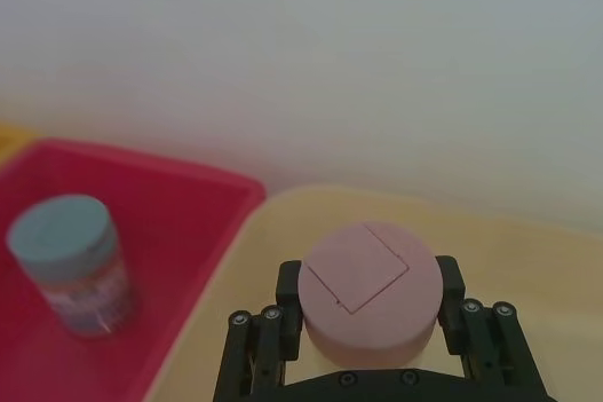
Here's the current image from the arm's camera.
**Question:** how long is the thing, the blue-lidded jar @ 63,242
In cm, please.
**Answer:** 8.8

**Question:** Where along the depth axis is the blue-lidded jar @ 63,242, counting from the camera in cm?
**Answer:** 23.7

